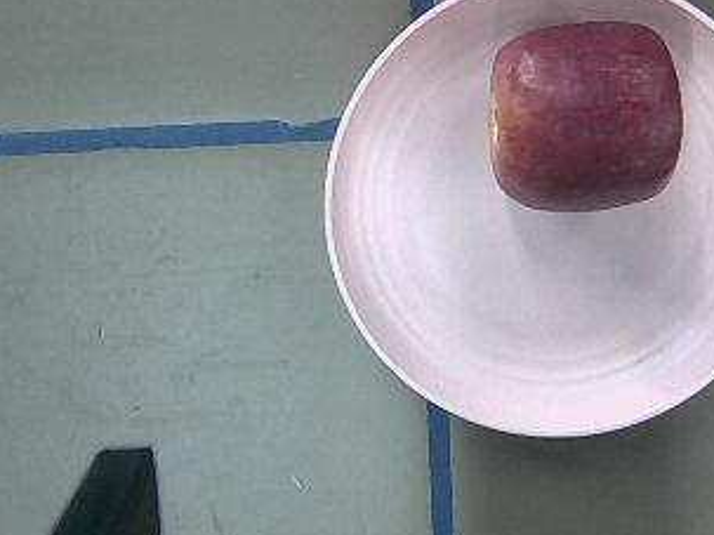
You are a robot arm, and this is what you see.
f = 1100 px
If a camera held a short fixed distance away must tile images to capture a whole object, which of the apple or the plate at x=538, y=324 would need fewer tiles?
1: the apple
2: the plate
1
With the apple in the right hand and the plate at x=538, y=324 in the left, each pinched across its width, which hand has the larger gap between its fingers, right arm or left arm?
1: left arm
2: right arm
1
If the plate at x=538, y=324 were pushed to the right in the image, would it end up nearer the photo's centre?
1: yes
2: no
2
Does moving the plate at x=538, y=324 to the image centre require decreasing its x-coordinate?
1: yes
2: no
1
